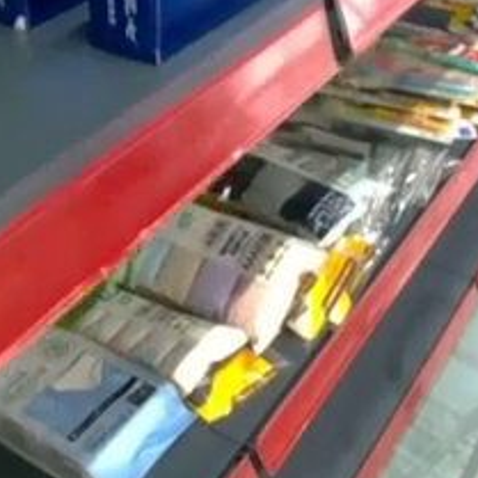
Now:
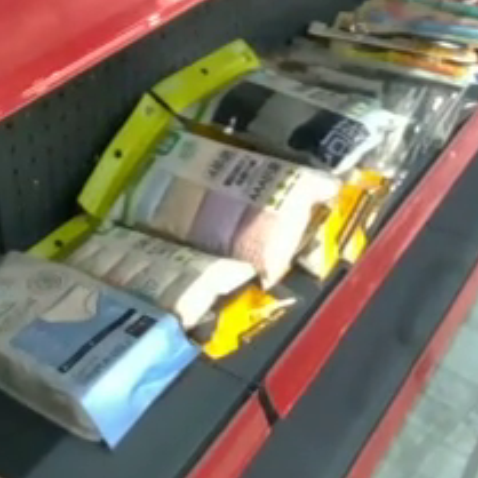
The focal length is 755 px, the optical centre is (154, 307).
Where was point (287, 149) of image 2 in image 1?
[277, 219]
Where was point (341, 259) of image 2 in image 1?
[328, 322]
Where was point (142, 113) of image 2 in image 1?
hidden
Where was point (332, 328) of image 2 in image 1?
[319, 388]
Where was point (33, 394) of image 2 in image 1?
[43, 458]
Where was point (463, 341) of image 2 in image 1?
[450, 372]
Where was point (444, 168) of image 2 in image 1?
[427, 226]
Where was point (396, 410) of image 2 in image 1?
[385, 444]
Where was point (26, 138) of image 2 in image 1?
hidden
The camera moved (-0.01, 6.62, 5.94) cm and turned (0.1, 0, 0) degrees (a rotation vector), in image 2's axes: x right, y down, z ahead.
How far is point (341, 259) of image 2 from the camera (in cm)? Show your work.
Same point in image 1: (328, 322)
Lens distortion: small
Without the rotation = (328, 322) rotated by (-0.1, 0, 0) degrees = (328, 323)
Disparity in y = 323 − 259 = 64 px
Pixels from centre = 323 − 307 = 16 px
Depth = (focal length × move down − pixels from centre × move ahead) / disparity = (755 × 6.62 − 16 × 5.94) / 64 = (4998.1 − 95.04) / 64 = 4903.06 / 64 = 76.6 cm
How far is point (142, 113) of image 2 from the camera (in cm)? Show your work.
Same point in image 1: hidden, so can't triangulate
Estimated depth ≈ 82.4 cm
